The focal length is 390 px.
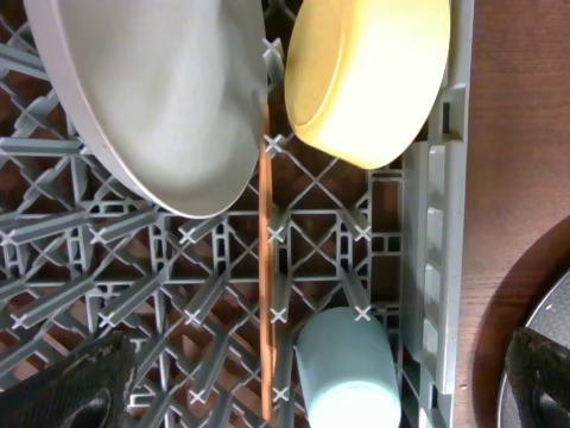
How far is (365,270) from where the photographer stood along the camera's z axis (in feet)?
1.04

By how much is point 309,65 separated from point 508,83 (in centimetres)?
19.6

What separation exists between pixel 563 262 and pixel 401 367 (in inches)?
6.83

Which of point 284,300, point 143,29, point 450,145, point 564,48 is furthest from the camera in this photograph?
point 564,48

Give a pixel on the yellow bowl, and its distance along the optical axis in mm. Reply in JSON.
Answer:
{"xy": [366, 77], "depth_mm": 180}

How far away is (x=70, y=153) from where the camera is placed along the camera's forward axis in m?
0.30

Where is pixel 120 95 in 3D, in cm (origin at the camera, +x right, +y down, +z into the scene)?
(-6.9, -5.0, 17.1)

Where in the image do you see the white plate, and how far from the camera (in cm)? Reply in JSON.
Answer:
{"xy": [169, 107], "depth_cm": 20.3}

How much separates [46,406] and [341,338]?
0.22 metres

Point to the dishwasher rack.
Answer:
[436, 238]

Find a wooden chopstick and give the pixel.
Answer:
(264, 262)

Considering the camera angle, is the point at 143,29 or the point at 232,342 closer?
the point at 143,29

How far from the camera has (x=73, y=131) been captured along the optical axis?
314 mm

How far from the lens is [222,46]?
0.768ft

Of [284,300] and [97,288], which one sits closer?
[284,300]

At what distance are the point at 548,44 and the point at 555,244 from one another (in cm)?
17.0

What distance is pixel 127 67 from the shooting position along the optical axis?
17.5 cm

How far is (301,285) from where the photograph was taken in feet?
1.06

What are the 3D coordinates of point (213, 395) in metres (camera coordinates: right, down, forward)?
(-0.061, 0.156, 0.338)

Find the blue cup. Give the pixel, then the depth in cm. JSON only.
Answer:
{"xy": [347, 369], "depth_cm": 23.6}

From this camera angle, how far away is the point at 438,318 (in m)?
0.24

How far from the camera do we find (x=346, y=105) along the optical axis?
0.622 ft
